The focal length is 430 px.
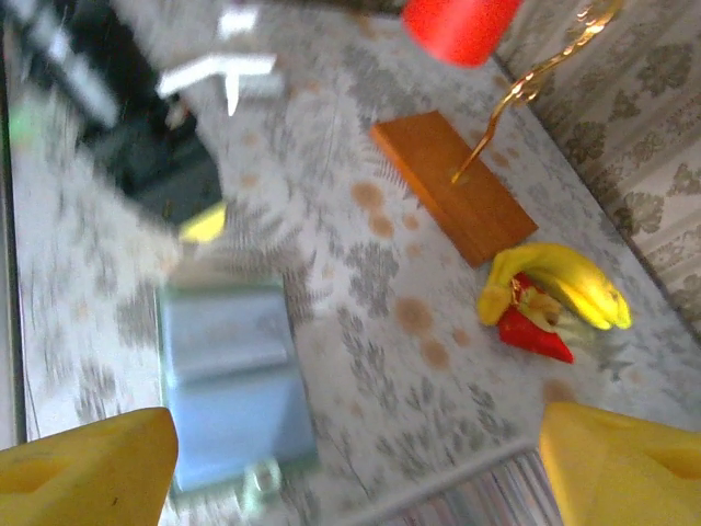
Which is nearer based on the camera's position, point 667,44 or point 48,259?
point 48,259

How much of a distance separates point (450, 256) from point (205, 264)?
10.17 inches

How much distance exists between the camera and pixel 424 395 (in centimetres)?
38.0

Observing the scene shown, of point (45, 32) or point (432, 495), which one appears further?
point (432, 495)

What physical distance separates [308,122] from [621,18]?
0.489 metres

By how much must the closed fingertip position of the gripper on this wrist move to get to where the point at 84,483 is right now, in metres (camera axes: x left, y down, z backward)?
(0.041, -0.003, 0.030)

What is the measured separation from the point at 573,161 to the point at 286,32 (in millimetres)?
492

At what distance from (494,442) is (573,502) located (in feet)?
1.080

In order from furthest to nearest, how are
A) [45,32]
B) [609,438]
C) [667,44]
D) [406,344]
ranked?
1. [667,44]
2. [406,344]
3. [45,32]
4. [609,438]

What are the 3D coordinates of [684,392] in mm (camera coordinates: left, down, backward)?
(-385, 152, -492)

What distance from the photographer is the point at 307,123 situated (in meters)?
0.506

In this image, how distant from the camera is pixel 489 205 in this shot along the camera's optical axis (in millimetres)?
514

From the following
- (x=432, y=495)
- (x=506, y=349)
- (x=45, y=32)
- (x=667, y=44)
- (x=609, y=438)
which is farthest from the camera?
(x=667, y=44)

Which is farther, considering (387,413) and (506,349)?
(506,349)

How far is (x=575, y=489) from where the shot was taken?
0.266 feet

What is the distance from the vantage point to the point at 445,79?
664 millimetres

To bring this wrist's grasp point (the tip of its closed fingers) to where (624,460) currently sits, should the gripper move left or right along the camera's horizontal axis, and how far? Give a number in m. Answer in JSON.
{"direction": "right", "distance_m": 0.042}

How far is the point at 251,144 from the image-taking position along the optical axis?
45.9 centimetres

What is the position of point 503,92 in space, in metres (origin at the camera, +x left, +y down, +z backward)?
(-0.248, -0.282, -0.706)

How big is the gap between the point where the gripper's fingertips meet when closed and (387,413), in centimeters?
28.2

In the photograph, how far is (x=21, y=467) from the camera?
6.9 centimetres

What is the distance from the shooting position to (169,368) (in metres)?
0.310

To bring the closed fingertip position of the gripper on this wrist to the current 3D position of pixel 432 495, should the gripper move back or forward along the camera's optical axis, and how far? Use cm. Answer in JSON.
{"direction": "forward", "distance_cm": 19.9}

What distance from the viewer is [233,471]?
291mm

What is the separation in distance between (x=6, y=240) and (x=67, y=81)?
0.174 metres

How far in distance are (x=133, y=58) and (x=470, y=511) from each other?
0.347m

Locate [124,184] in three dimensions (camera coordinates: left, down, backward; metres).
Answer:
(0.133, -0.045, -0.247)
